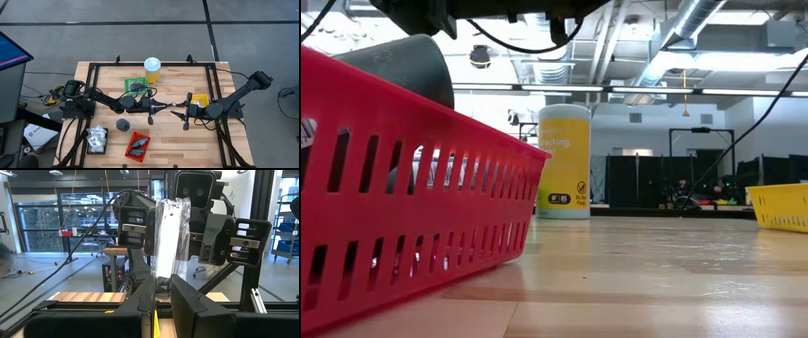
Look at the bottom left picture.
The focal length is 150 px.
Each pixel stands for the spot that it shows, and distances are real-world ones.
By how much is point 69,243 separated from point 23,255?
4.887 feet

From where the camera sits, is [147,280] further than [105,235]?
No

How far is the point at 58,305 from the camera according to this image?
562mm

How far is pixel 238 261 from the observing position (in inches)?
7.56

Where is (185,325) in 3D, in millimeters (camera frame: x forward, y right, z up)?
(73, 17, -34)

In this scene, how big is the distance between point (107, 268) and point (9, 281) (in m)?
2.239

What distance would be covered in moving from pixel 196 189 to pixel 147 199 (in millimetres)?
249

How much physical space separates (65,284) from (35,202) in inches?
120.51

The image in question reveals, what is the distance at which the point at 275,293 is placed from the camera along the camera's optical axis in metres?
2.243

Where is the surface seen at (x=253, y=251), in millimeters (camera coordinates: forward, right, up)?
(186, 128, 5)

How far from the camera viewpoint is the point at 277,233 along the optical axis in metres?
3.707

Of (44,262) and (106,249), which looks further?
(44,262)

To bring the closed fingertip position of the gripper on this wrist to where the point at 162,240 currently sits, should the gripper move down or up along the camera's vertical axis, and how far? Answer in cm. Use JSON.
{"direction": "up", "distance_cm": 3.0}

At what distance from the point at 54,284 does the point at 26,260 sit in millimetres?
2208

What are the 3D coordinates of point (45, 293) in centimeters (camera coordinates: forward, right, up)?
(243.1, -170.2, -62.5)

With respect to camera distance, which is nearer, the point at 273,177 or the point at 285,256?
the point at 273,177

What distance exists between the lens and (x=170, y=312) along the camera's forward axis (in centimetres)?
50.7

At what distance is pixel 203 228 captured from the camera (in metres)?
0.192

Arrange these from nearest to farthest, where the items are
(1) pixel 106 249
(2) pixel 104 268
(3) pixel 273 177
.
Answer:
1. (3) pixel 273 177
2. (1) pixel 106 249
3. (2) pixel 104 268

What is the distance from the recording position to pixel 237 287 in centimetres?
251.9

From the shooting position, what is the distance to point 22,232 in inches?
173.66

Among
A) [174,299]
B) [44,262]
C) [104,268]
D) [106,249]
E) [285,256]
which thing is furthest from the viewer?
[44,262]

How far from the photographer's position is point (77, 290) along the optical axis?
2.541m

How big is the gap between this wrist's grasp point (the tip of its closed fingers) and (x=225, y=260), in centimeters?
10.4

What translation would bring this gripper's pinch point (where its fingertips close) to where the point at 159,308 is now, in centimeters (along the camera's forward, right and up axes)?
(41.1, 2.0, -16.5)

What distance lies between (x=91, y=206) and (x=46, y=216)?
53.00 inches

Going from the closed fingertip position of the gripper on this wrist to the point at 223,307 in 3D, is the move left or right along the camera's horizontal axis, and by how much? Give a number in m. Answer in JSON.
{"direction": "right", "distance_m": 0.020}
